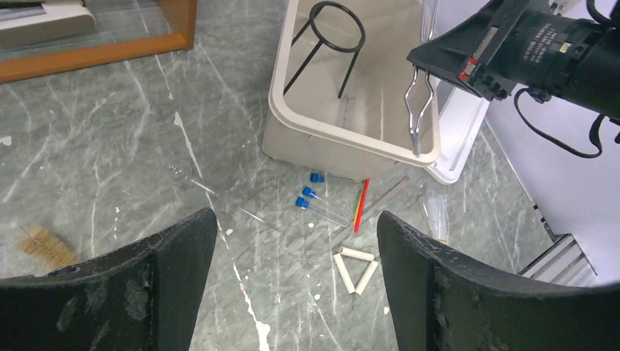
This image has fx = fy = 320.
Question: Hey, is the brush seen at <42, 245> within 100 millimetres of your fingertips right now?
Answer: no

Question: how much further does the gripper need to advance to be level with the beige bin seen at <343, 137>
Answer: The beige bin seen at <343, 137>: 0.163 metres.

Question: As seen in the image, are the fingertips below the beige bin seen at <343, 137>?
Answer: Yes.

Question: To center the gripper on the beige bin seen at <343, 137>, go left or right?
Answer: From what I can see, right.

